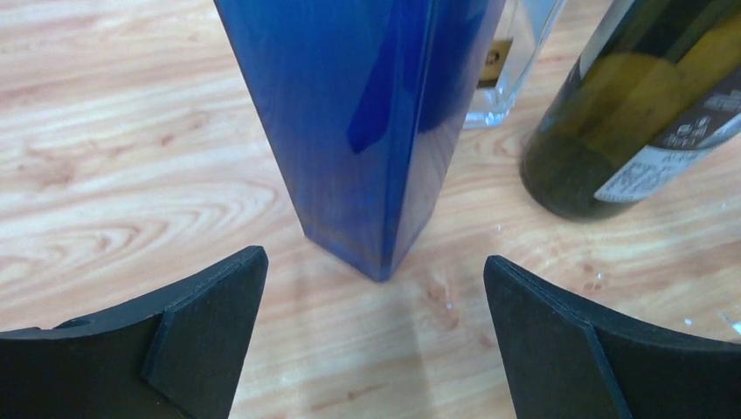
Looking at the image, how far left or right of the fingertips is the blue bottle at (361,67)?
3 millimeters left.
